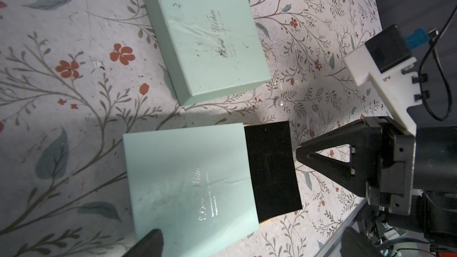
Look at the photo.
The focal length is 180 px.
[request] how much do i slide the jaws over and up or down so they're lined up on the mint-green jewelry box located at (198,10)
Roughly is fine.
[reply] Left: 44 mm, up: 107 mm.
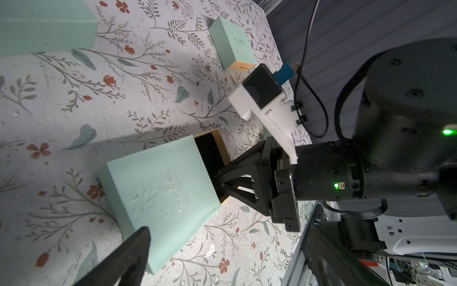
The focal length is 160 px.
[request] how much do i slide the jaws over and up or down so they're lined up on the box located at (232,44)
Roughly is fine.
[reply] Right: 9 mm, up: 109 mm.
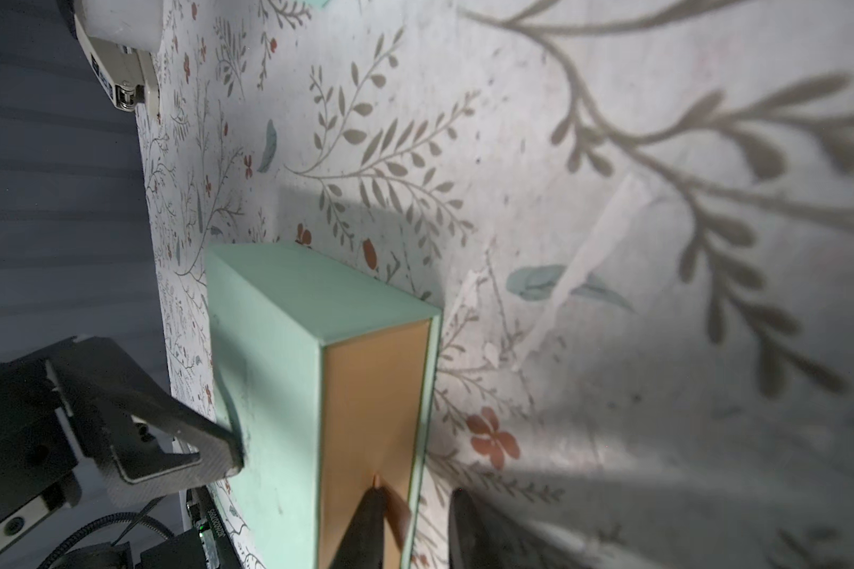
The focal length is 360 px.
[request] how much do i slide the jaws over and up or down so they're lined up on the box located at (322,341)
Roughly is fine.
[reply] Left: 21 mm, up: 48 mm.
